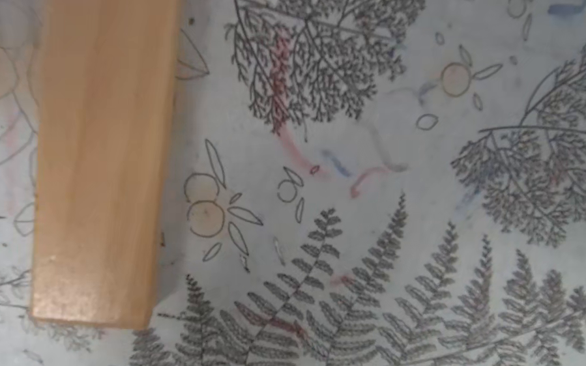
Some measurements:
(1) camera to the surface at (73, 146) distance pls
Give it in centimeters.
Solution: 10.3cm.
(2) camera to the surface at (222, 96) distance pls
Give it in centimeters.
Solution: 12.1cm.
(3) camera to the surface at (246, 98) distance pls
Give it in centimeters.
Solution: 12.2cm.
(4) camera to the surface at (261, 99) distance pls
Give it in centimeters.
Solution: 12.3cm.
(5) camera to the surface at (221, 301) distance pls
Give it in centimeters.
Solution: 12.7cm.
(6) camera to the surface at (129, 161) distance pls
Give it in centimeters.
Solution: 10.6cm.
